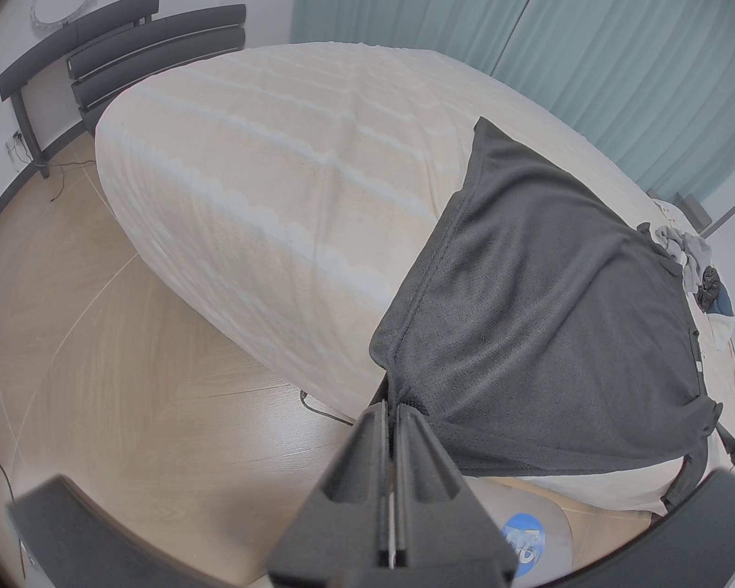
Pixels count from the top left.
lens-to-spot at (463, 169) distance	205 millimetres
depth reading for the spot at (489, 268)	148 millimetres
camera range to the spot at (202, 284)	241 millimetres
